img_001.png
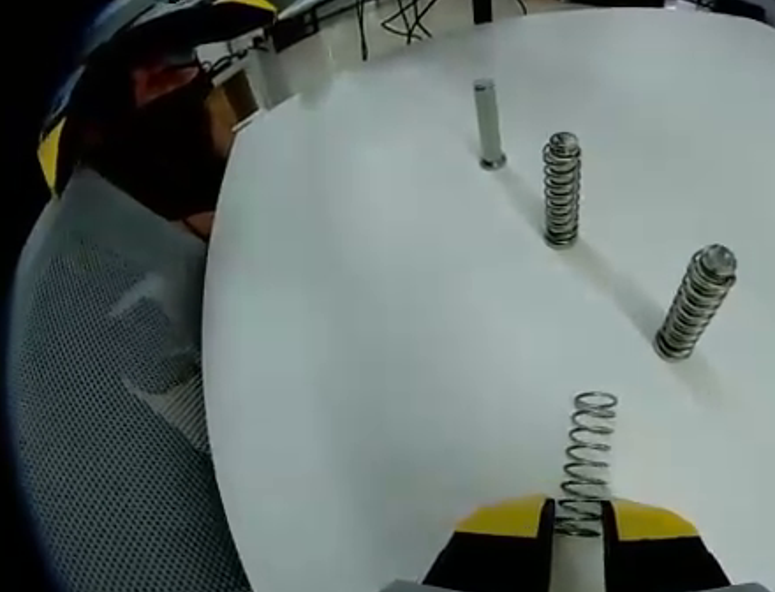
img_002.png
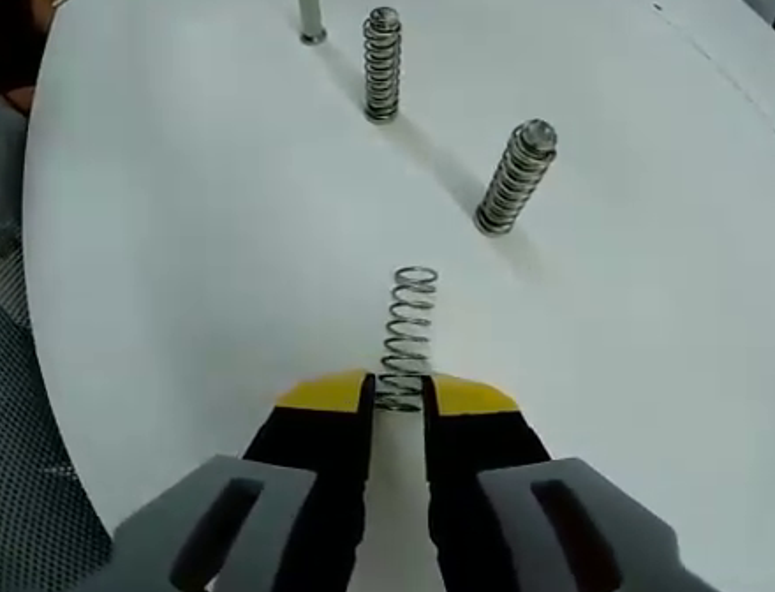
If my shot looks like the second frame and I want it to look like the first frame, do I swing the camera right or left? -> Left.
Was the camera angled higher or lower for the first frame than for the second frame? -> Higher.
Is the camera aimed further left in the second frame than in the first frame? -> No.
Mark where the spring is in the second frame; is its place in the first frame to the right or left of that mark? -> Right.
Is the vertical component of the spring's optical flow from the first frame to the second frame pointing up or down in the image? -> Up.
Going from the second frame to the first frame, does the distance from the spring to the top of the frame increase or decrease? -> Increase.
